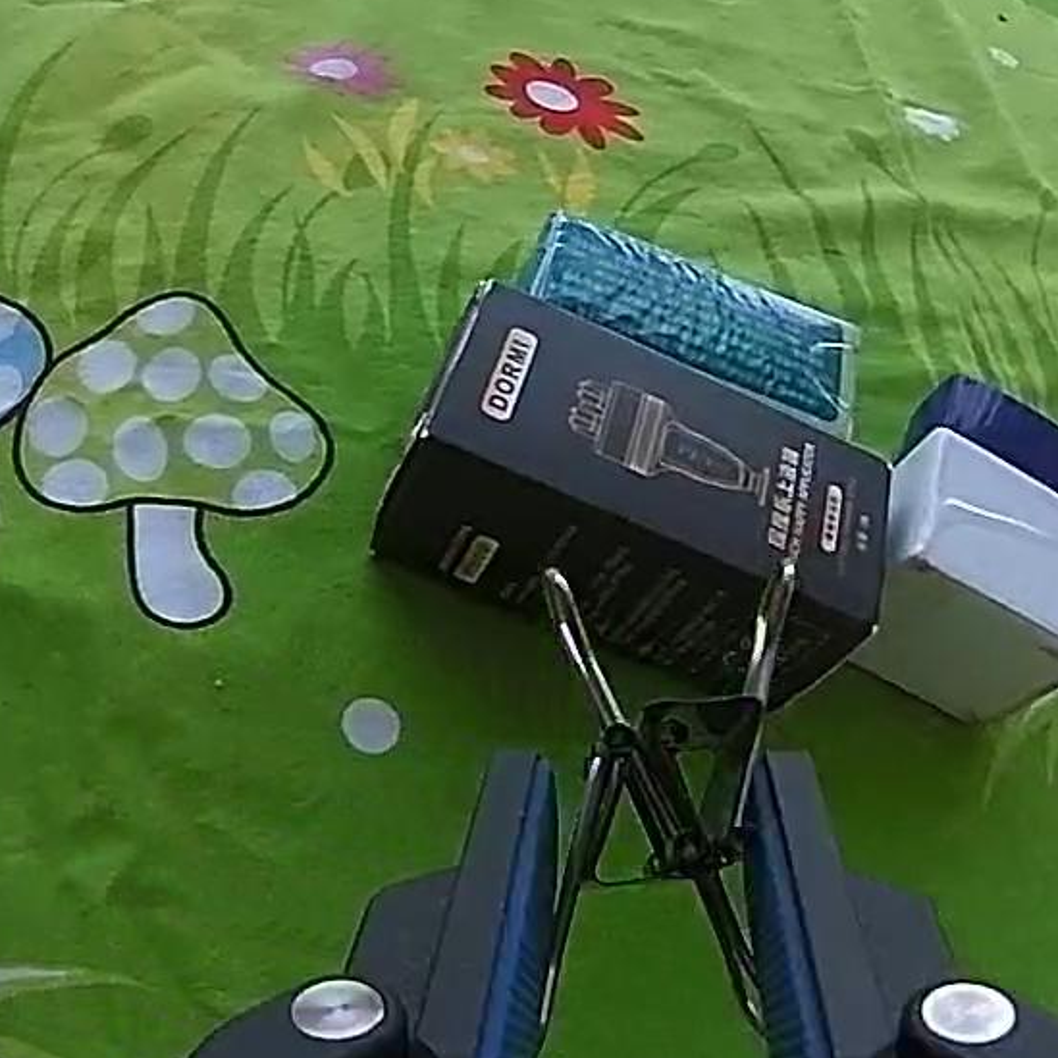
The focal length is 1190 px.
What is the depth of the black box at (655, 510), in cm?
20.0
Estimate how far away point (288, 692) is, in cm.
19.2
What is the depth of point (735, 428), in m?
0.208
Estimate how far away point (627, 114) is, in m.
0.304
